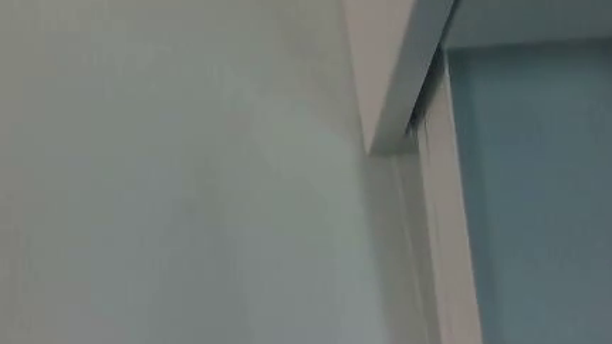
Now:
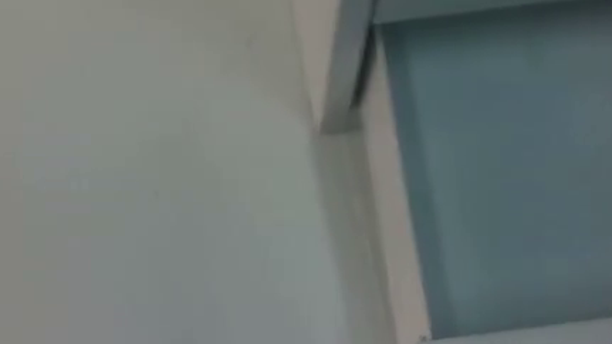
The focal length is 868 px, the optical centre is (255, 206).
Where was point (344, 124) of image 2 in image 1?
[396, 146]
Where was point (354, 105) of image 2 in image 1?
[410, 129]
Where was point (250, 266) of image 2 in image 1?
[288, 302]
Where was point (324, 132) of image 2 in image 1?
[374, 154]
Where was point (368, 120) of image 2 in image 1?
[424, 144]
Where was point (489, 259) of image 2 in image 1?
[552, 310]
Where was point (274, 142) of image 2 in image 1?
[320, 166]
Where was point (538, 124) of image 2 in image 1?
out of view
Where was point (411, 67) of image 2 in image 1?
[475, 92]
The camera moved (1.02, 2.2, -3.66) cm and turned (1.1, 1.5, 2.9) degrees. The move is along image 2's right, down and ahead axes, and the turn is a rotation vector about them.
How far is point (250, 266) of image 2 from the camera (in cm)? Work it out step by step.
Same point in image 1: (288, 302)
Lens distortion: small
Without the rotation = (288, 302) rotated by (-1.1, -1.5, -2.9) degrees = (271, 318)
Disparity in y = 318 - 266 = 52 px
Pixels from centre = 318 - 206 = 112 px
Depth = (focal length · move down - pixels from centre · move ahead) / disparity = (868 · 2.2 - 112 · (-3.66)) / 52 = (1909.6 - (-409.92)) / 52 = 2319.52 / 52 = 44.6 cm
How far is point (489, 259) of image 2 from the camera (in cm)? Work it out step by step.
Same point in image 1: (552, 310)
Lens distortion: small
Without the rotation = (552, 310) rotated by (-1.1, -1.5, -2.9) degrees = (533, 311)
Disparity in y = 311 - 259 = 52 px
Pixels from centre = 311 - 206 = 105 px
Depth = (focal length · move down - pixels from centre · move ahead) / disparity = (868 · 2.2 - 105 · (-3.66)) / 52 = (1909.6 - (-384.3)) / 52 = 2293.9 / 52 = 44.1 cm
